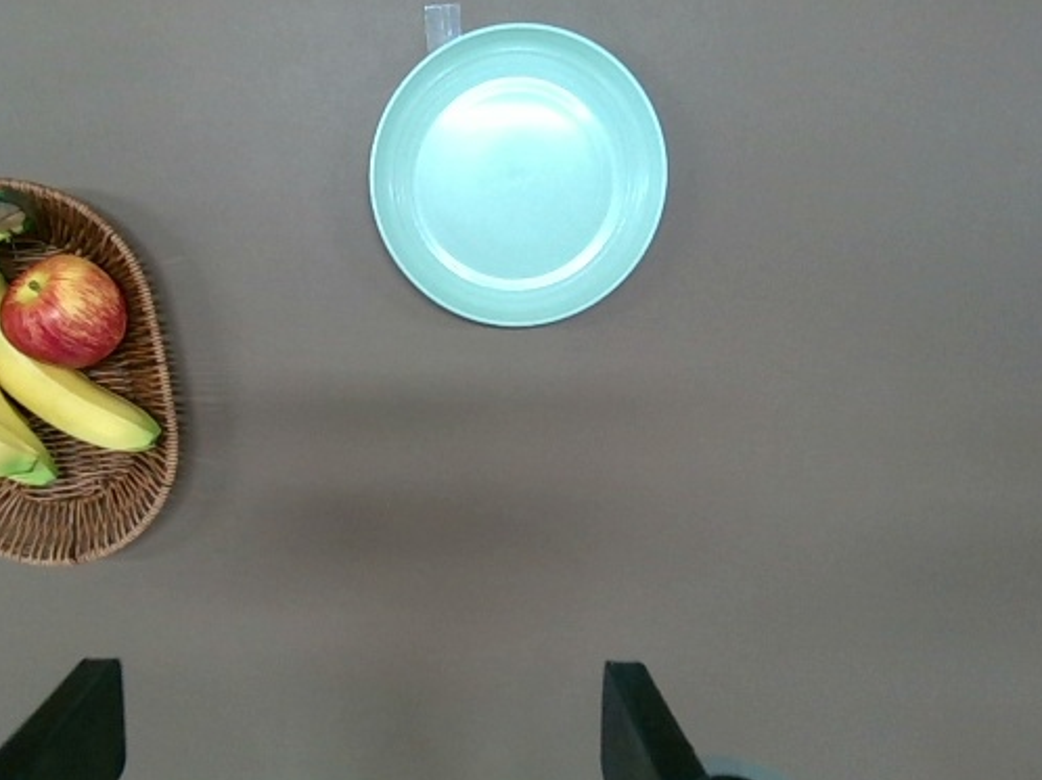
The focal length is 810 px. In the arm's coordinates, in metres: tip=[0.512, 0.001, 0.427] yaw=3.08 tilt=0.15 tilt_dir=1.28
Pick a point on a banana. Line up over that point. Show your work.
Banana: at (59, 396)
Going straight down, the gripper lands at: (422, 321)
Error right in the image ~ -0.244 m
Error up in the image ~ -0.037 m
Image right, in the arm's axes = (cos(yaw), sin(yaw)) = (cos(3.08), sin(3.08)) = (-0.998, 0.062)
Image up, in the arm's axes = (-sin(yaw), cos(yaw)) = (-0.062, -0.998)
Move = error right * image right + error up * image up = -0.244 * (-0.998, 0.062) + (-0.037) * (-0.062, -0.998) = (0.246, 0.022) m
New position = tip + move = (0.512, 0.001) + (0.246, 0.022) = (0.758, 0.023) m
Distance to move = sqrt(0.246**2 + 0.022**2) = 0.247 m
Lined up before the move (within 0.02 m)? 0.247 >= 0.02, so no
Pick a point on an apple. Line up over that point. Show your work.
Apple: at (63, 310)
Going straight down, the gripper lands at: (422, 321)
Error right in the image ~ -0.225 m
Error up in the image ~ 0.024 m
Image right, in the arm's axes = (cos(yaw), sin(yaw)) = (cos(3.08), sin(3.08)) = (-0.998, 0.062)
Image up, in the arm's axes = (-sin(yaw), cos(yaw)) = (-0.062, -0.998)
Move = error right * image right + error up * image up = -0.225 * (-0.998, 0.062) + 0.024 * (-0.062, -0.998) = (0.223, -0.038) m
New position = tip + move = (0.512, 0.001) + (0.223, -0.038) = (0.735, -0.037) m
Distance to move = sqrt(0.223**2 + (-0.038)**2) = 0.226 m
Lined up before the move (within 0.02 m)? 0.226 >= 0.02, so no
